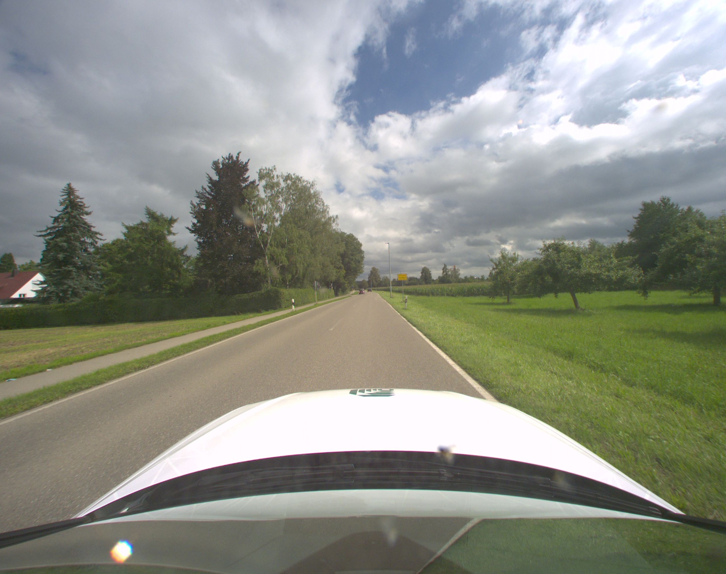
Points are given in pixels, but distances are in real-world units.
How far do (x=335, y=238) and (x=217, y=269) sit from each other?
35.6 metres

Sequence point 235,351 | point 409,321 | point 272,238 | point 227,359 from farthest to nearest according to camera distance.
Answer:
point 272,238, point 409,321, point 235,351, point 227,359

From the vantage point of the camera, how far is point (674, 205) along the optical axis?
42619 mm

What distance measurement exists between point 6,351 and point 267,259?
835 inches

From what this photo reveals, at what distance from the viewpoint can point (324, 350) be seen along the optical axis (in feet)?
21.9

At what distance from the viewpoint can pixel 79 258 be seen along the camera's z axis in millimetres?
45037

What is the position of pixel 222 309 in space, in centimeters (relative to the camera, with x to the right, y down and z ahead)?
(-1722, 276, 3207)

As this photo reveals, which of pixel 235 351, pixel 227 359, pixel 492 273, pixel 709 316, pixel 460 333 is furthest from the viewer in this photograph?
pixel 492 273

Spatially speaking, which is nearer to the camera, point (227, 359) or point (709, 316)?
point (227, 359)

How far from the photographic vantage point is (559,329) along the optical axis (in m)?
9.01

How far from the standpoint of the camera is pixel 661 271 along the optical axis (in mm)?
20003

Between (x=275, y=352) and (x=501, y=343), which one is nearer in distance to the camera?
(x=275, y=352)

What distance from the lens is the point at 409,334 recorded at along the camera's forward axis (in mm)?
8719

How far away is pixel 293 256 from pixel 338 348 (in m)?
33.2

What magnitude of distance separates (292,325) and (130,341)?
8991 mm

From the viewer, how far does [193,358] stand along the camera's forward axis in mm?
6398

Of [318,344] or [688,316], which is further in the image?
[688,316]

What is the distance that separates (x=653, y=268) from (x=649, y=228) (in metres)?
33.8

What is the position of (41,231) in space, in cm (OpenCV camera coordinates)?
(-5112, -836, 4253)

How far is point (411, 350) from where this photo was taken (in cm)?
650

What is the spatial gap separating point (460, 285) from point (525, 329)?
4156 cm

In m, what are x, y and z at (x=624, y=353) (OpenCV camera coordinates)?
(5.47, 1.42, 5.80)

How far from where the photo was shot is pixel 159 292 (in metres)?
38.8
